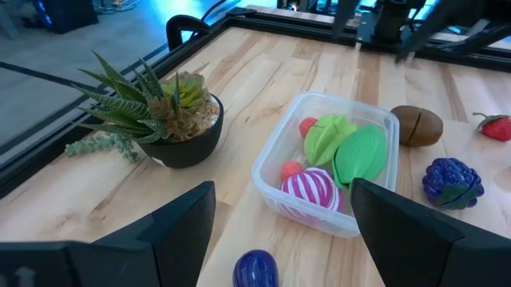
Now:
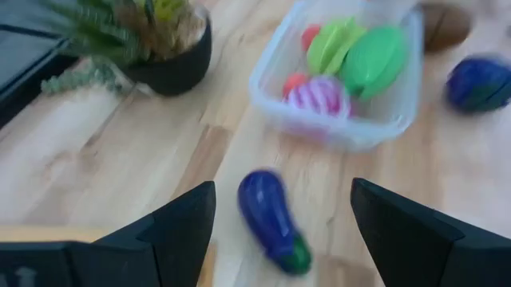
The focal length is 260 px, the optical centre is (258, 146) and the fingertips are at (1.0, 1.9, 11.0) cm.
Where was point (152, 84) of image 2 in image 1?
[165, 159]
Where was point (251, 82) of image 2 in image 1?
[254, 168]
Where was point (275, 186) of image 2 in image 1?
[267, 266]
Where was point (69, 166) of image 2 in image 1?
[77, 228]
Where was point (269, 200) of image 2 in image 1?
[262, 279]
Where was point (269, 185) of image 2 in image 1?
[263, 265]
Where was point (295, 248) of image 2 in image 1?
out of view
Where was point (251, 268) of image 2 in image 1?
out of view
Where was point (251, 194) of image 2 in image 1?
[246, 272]
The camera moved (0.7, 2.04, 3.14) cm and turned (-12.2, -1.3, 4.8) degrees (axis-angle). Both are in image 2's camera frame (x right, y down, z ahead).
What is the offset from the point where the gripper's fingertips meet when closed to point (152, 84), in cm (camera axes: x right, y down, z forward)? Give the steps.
In image 1: (165, 159)
Lens distortion: small
With the camera's turn undone = (165, 159) rotated by (12.2, 1.3, -4.8) degrees = (170, 111)
Shift in y = 111 - 84 = 27 px
Pixels from centre = 111 - 146 = -35 px
Depth = (focal length * move down - pixels from centre * move ahead) / shift = (260 * 2.04 - (-35) * 3.14) / 27 = (530.4 - (-109.9)) / 27 = 640.3 / 27 = 23.7 cm
Right of the camera: about -9.7 cm
Down from the camera: about -5.8 cm
From the fingertips = (right, down, depth) - fingertips = (-9.7, -5.8, 23.7) - (1.0, 1.9, 11.0) = (-10.7, -7.7, 12.7) cm
Is that point where the fingertips would close? no
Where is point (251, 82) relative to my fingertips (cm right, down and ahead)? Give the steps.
In image 1: (254, 168)
Lens distortion: small
With the camera's turn undone = (254, 168) rotated by (12.2, 1.3, -4.8) degrees = (259, 112)
Shift in y = 112 - 82 = 30 px
Pixels from centre = 112 - 146 = -34 px
Depth = (focal length * move down - pixels from centre * move ahead) / shift = (260 * 2.04 - (-34) * 3.14) / 30 = (530.4 - (-106.76)) / 30 = 637.16 / 30 = 21.2 cm
Right of the camera = (x - centre x) * depth / focal length = (251 - 258) * 21.2 / 260 = -0.6 cm
Down from the camera = (y - centre y) * depth / focal length = (82 - 146) * 21.2 / 260 = -5.2 cm
From the fingertips = (right, down, depth) - fingertips = (-0.6, -5.2, 21.2) - (1.0, 1.9, 11.0) = (-1.6, -7.1, 10.2) cm
Is that point where the fingertips would close? no
